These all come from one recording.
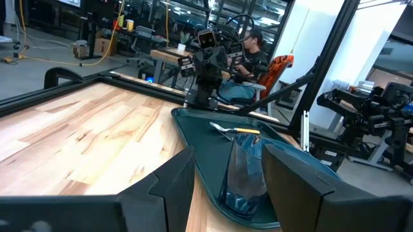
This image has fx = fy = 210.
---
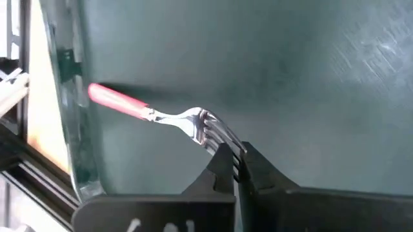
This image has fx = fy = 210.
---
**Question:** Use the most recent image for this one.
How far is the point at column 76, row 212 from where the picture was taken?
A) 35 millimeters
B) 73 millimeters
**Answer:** A)

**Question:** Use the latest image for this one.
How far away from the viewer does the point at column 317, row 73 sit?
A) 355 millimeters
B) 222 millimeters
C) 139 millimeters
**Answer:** C)

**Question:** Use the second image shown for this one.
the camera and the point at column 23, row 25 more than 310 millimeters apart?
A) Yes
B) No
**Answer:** B)

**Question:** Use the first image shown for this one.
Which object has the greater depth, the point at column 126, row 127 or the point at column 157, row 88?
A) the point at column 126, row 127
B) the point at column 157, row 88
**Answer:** B)

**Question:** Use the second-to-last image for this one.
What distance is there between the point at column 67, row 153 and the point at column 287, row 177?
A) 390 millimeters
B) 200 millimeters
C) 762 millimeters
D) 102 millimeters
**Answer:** A)

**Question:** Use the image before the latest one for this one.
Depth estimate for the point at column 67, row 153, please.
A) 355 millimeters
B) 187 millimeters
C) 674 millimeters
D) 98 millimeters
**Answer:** A)

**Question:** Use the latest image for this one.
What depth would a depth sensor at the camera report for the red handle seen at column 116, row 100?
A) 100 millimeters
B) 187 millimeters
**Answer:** B)

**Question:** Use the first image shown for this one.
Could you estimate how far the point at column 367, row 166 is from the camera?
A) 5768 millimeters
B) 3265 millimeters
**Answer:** B)

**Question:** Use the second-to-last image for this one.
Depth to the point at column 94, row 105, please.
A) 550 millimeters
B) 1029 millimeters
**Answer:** A)

